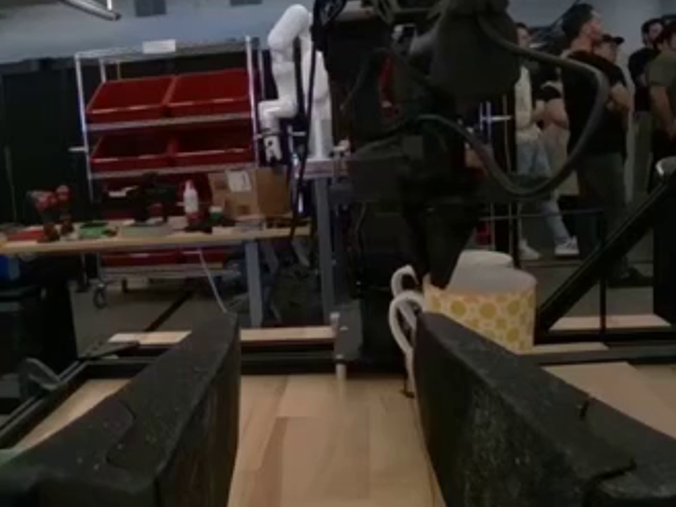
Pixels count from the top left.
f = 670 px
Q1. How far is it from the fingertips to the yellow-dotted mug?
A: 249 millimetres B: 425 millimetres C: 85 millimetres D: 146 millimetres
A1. B

